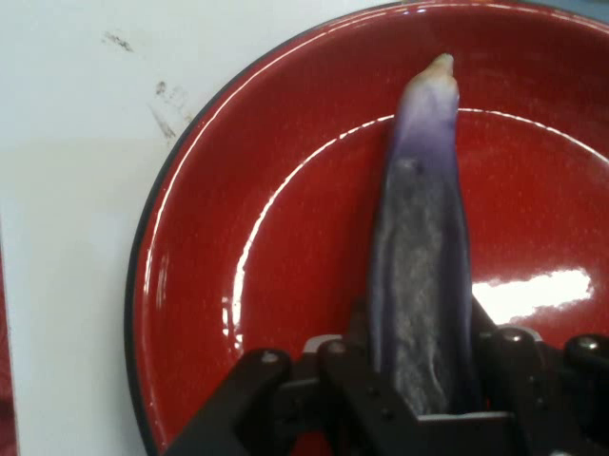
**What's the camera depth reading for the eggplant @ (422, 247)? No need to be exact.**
184 mm.

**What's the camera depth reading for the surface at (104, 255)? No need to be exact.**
232 mm.

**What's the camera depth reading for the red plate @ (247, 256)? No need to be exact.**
226 mm.

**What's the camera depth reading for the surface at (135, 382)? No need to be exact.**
180 mm.

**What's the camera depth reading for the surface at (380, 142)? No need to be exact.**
250 mm.

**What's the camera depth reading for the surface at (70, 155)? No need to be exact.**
251 mm.

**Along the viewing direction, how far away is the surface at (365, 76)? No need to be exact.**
248 mm.

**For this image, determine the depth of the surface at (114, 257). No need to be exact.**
231 mm.

